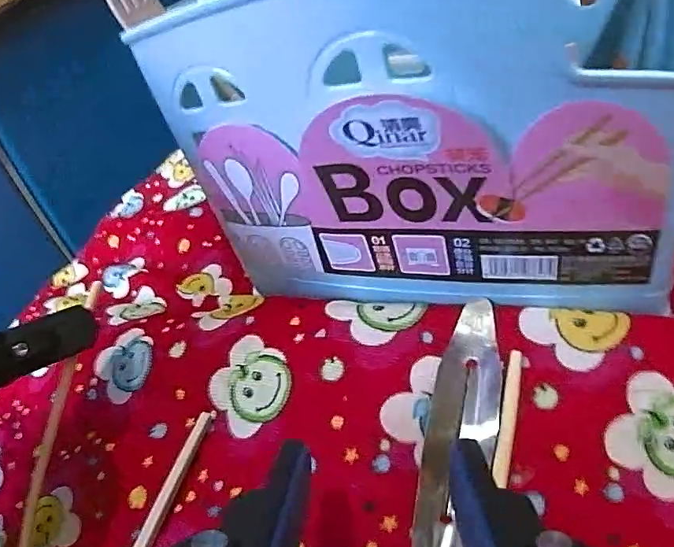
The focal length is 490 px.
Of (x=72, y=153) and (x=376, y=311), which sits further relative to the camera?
(x=72, y=153)

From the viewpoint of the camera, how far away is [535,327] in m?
0.158

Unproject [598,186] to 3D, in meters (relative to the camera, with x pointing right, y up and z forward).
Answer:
(0.075, 0.027, 0.125)

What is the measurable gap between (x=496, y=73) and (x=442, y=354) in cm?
9.5

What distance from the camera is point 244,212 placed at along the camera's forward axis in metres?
0.188

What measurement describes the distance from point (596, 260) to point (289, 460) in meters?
0.115

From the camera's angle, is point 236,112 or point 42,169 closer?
point 236,112

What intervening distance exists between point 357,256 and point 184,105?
86 millimetres

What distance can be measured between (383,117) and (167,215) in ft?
0.775

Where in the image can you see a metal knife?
[444, 453]

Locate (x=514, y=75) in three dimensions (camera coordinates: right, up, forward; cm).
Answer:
(4.4, 5.2, 11.1)

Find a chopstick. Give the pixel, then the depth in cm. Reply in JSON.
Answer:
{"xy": [505, 414], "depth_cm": 14.0}

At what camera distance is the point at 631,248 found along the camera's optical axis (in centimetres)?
13.6

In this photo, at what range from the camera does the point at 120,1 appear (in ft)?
0.485

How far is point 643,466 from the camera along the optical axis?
0.114 metres

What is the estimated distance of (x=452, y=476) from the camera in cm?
10.9

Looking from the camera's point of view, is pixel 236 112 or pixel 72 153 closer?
pixel 236 112

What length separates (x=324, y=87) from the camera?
0.133 m

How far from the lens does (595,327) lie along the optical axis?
14.8cm
